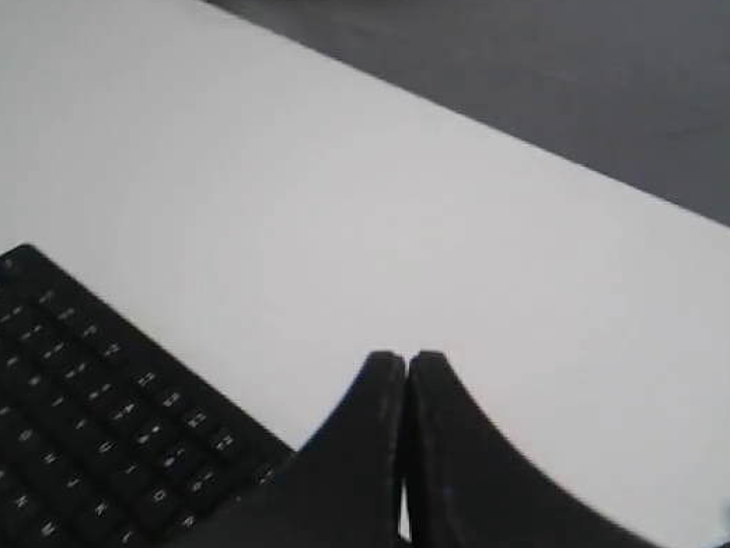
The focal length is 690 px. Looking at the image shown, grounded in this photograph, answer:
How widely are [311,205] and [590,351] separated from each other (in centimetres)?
21.6

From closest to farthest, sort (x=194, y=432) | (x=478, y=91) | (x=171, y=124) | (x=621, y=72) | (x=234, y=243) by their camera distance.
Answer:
(x=194, y=432) → (x=234, y=243) → (x=171, y=124) → (x=621, y=72) → (x=478, y=91)

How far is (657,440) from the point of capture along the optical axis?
0.366 meters

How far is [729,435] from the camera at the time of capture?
372 millimetres

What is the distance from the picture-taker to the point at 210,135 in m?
0.556

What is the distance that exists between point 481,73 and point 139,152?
24.04 inches

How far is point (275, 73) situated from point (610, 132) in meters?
0.513

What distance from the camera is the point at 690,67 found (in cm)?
82.9

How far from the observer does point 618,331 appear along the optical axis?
0.421m

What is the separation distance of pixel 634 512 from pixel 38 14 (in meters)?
0.675

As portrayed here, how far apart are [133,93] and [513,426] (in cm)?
42.6

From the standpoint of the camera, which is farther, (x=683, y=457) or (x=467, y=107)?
(x=467, y=107)

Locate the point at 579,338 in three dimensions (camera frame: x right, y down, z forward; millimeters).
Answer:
(129, 39, 414)

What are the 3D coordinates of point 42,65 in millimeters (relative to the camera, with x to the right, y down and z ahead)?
(-280, -182, 614)

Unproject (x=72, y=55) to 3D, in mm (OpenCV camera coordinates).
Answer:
(-262, -197, 630)

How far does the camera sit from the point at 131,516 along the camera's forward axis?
316 mm

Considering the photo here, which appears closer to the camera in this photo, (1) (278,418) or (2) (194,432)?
(2) (194,432)

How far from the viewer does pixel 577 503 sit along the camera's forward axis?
70 mm

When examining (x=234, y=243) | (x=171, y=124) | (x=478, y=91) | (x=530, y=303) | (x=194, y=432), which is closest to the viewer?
(x=194, y=432)

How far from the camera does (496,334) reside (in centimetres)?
41.2

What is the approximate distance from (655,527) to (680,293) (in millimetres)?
176

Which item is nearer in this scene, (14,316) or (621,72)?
(14,316)

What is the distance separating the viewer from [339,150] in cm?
55.0
